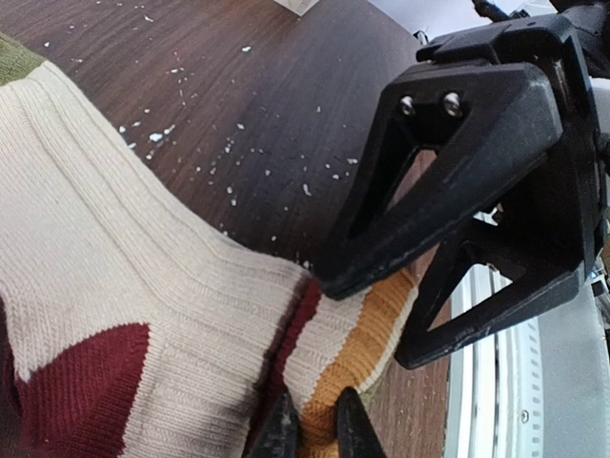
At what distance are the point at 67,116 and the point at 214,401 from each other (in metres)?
0.11

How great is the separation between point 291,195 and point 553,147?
4.38 inches

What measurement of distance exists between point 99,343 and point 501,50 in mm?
145

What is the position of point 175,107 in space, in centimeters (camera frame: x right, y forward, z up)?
(-6.6, 13.4, 6.2)

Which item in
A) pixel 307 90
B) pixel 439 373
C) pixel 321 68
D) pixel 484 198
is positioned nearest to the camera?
pixel 484 198

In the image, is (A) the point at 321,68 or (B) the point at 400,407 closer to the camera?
(B) the point at 400,407

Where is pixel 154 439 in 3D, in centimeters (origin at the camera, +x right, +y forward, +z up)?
(-4.6, 7.2, -5.8)

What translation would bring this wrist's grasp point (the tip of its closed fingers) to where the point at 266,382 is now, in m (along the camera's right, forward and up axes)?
(-0.016, 0.001, 0.007)

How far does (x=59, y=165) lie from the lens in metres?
0.08

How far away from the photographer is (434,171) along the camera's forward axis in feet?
0.24

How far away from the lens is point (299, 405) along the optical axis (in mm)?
76

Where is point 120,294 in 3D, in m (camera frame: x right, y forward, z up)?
(-0.058, 0.084, -0.017)

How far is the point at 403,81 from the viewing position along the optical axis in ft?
0.32

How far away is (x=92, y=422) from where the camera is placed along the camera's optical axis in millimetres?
60

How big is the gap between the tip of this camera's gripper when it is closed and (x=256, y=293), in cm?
4.1

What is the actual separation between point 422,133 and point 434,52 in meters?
0.03

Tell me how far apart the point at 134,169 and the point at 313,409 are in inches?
3.86

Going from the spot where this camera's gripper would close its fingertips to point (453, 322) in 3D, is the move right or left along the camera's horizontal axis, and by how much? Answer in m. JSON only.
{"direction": "right", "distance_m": 0.050}

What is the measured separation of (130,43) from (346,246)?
0.532 feet

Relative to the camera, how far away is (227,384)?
0.09 m

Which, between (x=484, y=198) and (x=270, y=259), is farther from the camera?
(x=270, y=259)

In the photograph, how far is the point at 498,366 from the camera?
18.4cm

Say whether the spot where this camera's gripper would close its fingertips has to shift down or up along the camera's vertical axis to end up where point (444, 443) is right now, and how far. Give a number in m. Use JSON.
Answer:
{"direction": "down", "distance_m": 0.055}

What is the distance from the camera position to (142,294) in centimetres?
8.9

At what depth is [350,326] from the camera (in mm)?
89

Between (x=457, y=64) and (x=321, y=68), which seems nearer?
(x=457, y=64)

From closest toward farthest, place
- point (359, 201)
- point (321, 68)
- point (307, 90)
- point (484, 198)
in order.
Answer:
point (484, 198) < point (359, 201) < point (307, 90) < point (321, 68)
